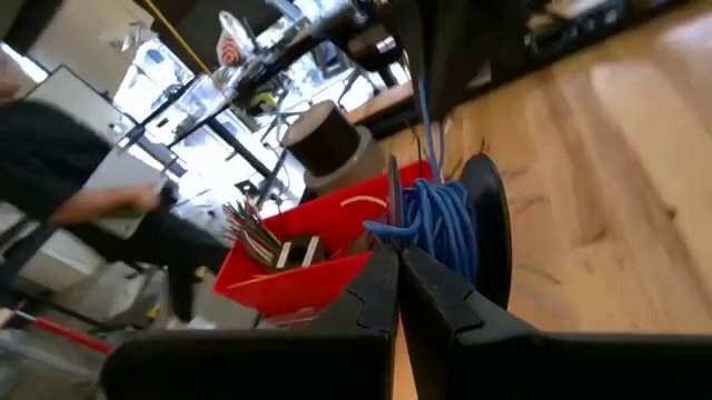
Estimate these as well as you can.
### What does the black spool measure across (millimeters)? Tell me briefly.
The physical width of the black spool comes out to 92 millimeters.

### Looking at this photo, what's the depth of the black spool (millimeters)? Tell me briefly.
The distance from the camera to the black spool is 531 millimeters.

